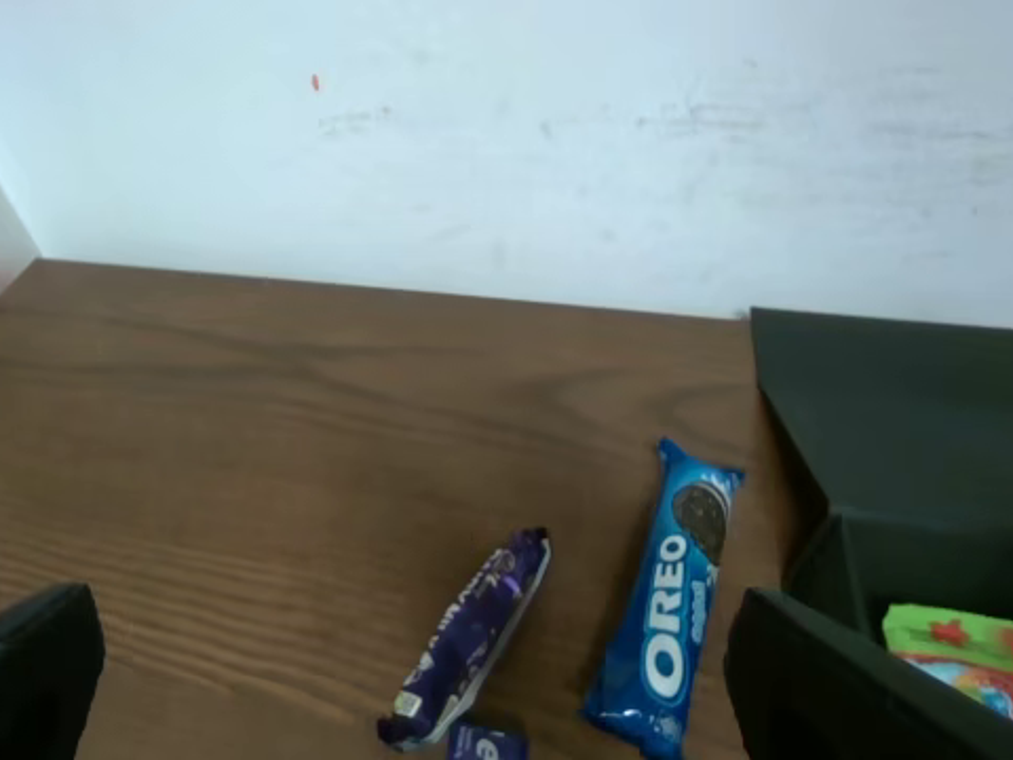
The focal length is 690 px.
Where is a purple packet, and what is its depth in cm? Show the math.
Pixel: (437, 693)
Edge pixels: (442, 622), (497, 656)
Apparent span = sqrt((497 - 442)^2 + (656 - 622)^2) = 65 px
Actual span ≈ 3.5 cm
Depth = focal length * actual span / apparent span = 690 * 3.5 / 65 = 37.2 cm
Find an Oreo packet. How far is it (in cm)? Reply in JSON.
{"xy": [636, 708], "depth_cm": 32.9}
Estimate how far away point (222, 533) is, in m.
0.46
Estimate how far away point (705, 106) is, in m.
0.47
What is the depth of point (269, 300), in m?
0.61
